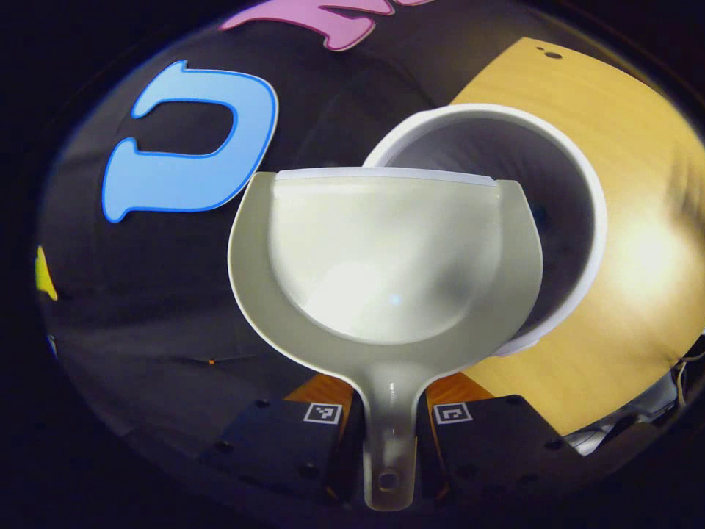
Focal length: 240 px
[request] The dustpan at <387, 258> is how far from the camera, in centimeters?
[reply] 16cm
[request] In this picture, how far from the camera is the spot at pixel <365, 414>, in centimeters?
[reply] 9cm
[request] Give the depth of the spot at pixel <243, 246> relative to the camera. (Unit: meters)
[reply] 0.15m
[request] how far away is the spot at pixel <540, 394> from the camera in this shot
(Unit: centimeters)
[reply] 27cm
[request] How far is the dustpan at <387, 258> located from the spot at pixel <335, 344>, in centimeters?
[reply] 7cm
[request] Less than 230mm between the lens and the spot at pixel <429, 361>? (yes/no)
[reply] yes
